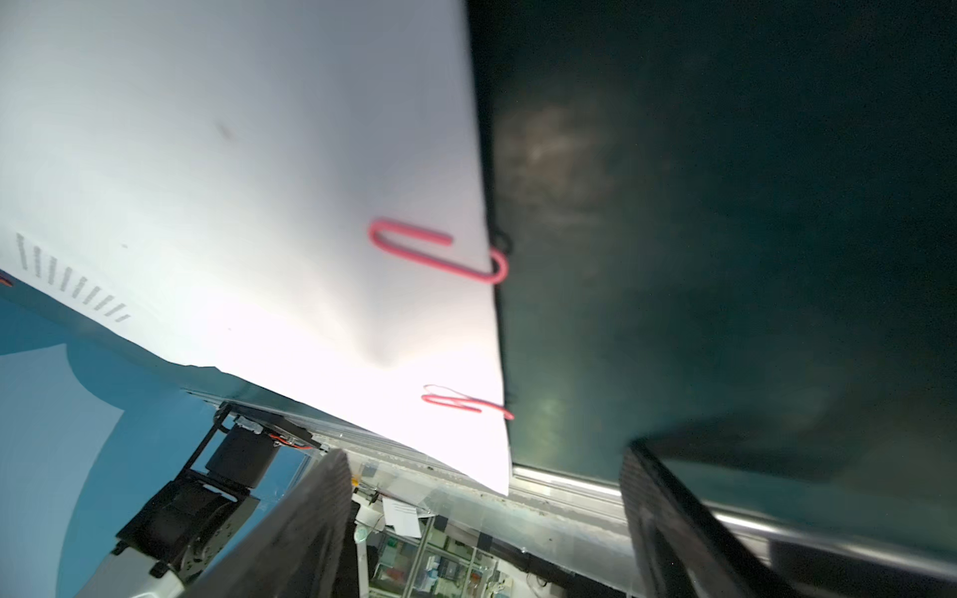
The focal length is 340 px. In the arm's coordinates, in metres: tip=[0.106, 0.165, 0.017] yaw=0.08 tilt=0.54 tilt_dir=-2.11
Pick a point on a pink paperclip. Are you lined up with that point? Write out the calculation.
Pink paperclip: pixel (434, 251)
Where the gripper would land: (499, 411)
Error right in the picture ≈ -0.015 m
Error up in the picture ≈ 0.063 m
Picture right, in the arm's axes = (cos(yaw), sin(yaw)) = (cos(0.08), sin(0.08)) = (0.997, 0.080)
Picture up, in the arm's axes = (-sin(yaw), cos(yaw)) = (-0.080, 0.997)
Move = error right × picture right + error up × picture up = -0.015 × (0.997, 0.080) + 0.063 × (-0.080, 0.997) = (-0.020, 0.062) m
Target = tip + move = (0.106, 0.165) + (-0.020, 0.062) = (0.086, 0.227) m
Length of the move = √((-0.020)² + 0.062²) = 0.065 m
Lined up (within 0.02 m)? 0.065 ≥ 0.02, so no
